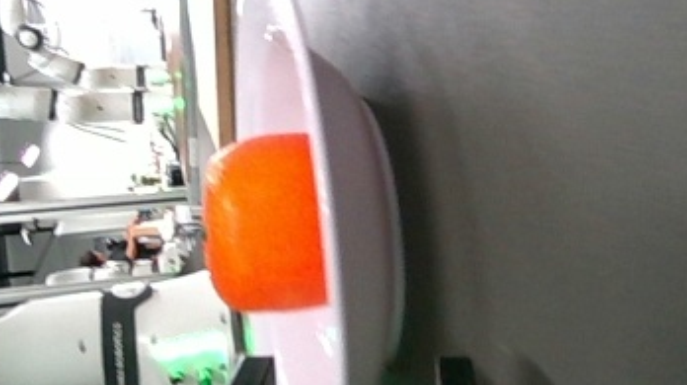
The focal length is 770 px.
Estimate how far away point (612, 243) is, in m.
0.14
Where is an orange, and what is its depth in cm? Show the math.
Pixel: (265, 247)
Opposite edges: (253, 138), (269, 309)
Apparent size = sqrt((269 - 253)^2 + (309 - 138)^2) = 172 px
True size: about 5.8 cm
Distance from the camera = focal length * true size / apparent size = 770 * 5.8 / 172 = 26.0 cm
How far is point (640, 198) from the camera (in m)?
0.13
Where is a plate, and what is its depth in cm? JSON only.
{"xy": [366, 279], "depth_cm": 21.4}
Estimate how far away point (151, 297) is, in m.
0.86
